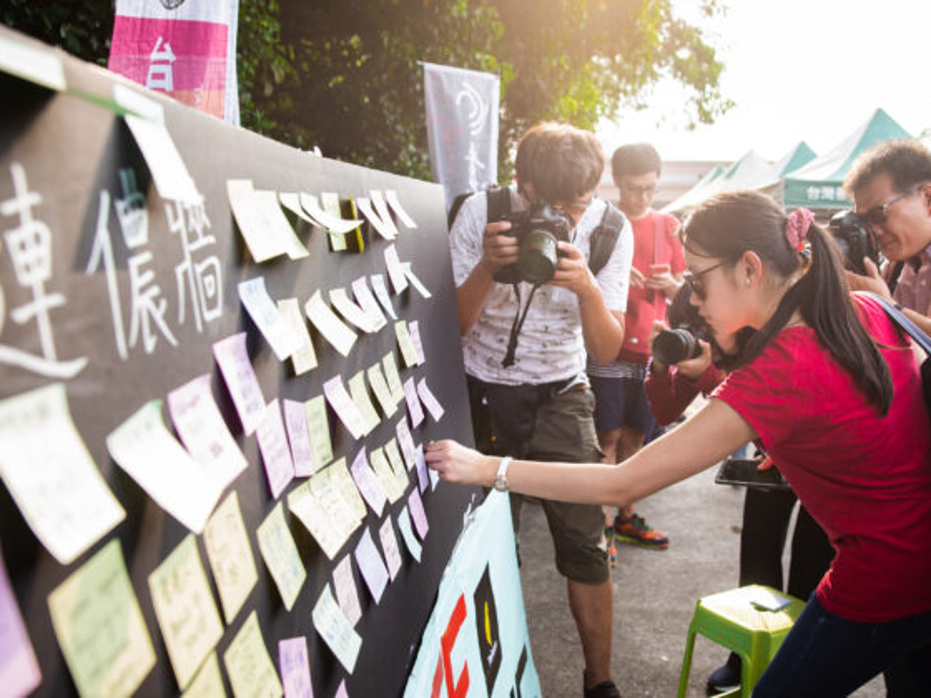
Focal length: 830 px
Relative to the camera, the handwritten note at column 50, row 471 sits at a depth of 44.1 cm.
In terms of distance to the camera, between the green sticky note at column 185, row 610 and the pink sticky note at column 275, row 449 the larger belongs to the pink sticky note.
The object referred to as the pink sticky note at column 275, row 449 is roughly 7.4 cm long.
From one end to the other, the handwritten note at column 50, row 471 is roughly 8.9 cm.
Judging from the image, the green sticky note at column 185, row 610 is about 8.8 cm long.
